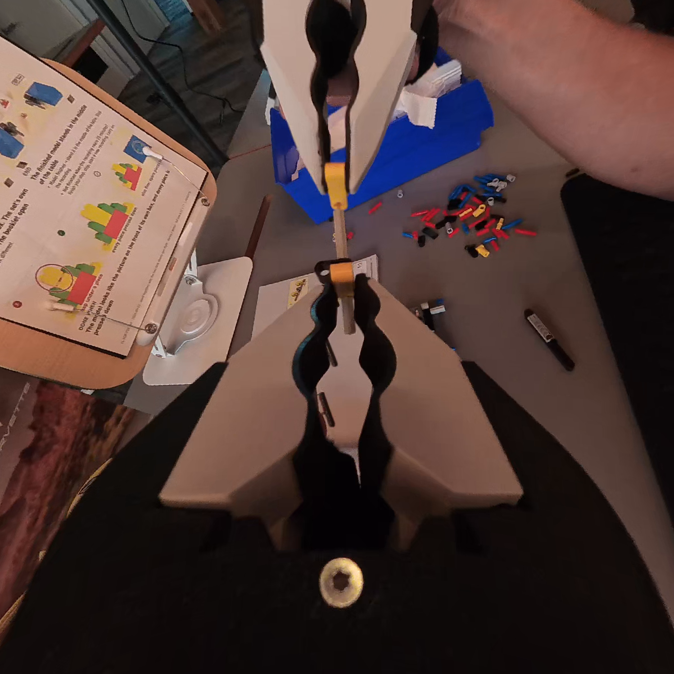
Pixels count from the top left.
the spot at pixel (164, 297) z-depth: 422 mm
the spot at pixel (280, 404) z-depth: 83 mm
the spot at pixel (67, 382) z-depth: 366 mm
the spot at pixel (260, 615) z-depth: 48 mm
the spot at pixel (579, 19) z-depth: 240 mm
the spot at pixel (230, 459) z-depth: 72 mm
